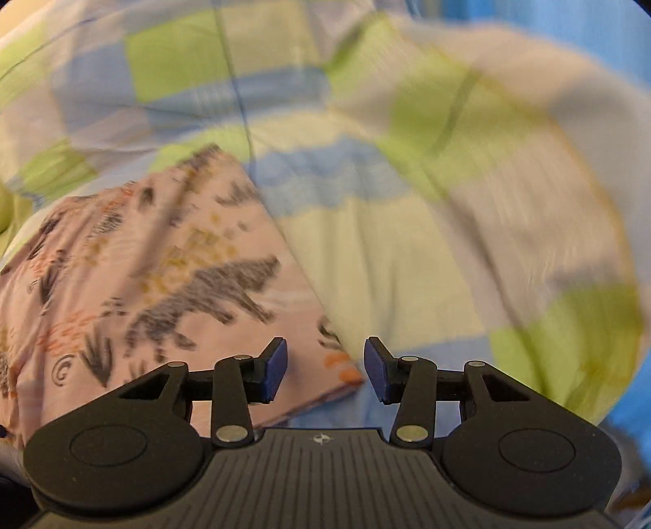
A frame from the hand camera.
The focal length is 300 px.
estimated depth of the point at (105, 154)	17 inches
depth reading for the point at (103, 75)	13 inches
farther-by the point at (400, 146) vs the point at (407, 263)	4 inches
the point at (415, 256) camera range	8 inches
estimated depth of the point at (316, 213)	10 inches
the point at (335, 129) camera distance	15 inches
Distance (the point at (316, 213), the point at (105, 154))	19 inches
